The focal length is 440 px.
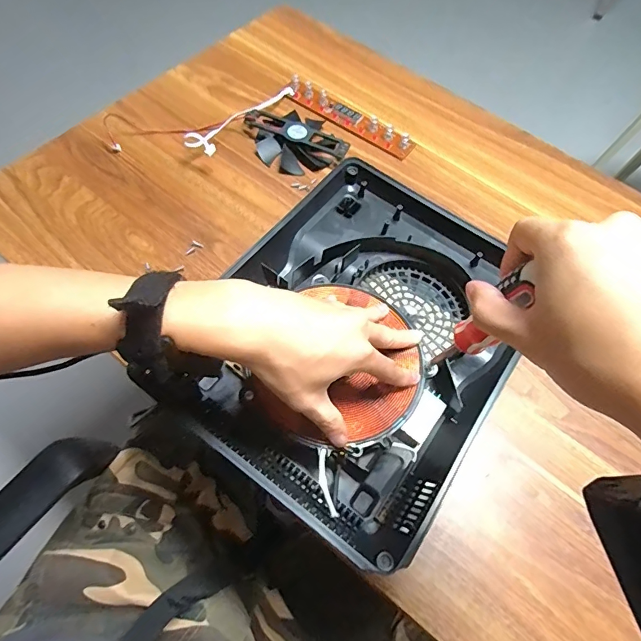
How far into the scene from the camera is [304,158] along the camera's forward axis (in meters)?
0.560

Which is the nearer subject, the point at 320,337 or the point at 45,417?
the point at 320,337

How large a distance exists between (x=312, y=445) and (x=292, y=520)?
24.0 cm

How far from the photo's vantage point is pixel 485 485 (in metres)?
0.405

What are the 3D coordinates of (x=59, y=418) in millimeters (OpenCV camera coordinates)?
(-337, 127, 574)

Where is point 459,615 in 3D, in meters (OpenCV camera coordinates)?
(0.112, 0.239, 0.359)

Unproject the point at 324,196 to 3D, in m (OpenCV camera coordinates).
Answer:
(0.005, -0.137, 0.490)

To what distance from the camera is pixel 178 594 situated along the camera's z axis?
0.461 meters

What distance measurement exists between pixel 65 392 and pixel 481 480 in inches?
19.70

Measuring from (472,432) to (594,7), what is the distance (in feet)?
8.708

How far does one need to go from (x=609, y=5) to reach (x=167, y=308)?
277.0 cm

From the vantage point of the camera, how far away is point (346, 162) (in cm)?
51.0

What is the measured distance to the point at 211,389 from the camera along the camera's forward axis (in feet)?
1.352

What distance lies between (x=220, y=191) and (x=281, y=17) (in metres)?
0.342

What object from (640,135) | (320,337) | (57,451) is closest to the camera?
(320,337)

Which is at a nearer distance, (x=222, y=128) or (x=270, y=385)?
(x=270, y=385)

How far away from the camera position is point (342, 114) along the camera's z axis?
0.608 metres

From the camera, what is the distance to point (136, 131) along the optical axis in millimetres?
575

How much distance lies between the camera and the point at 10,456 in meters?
0.554

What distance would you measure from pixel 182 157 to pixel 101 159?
9.7cm

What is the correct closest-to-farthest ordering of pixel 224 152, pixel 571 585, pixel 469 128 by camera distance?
pixel 571 585, pixel 224 152, pixel 469 128

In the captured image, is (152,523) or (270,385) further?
(152,523)

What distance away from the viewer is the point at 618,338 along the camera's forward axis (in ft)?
0.564
